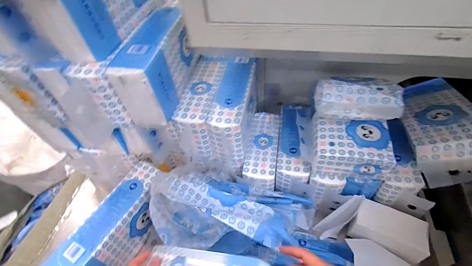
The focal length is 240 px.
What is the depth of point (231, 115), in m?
0.657
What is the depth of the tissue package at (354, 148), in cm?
61.2
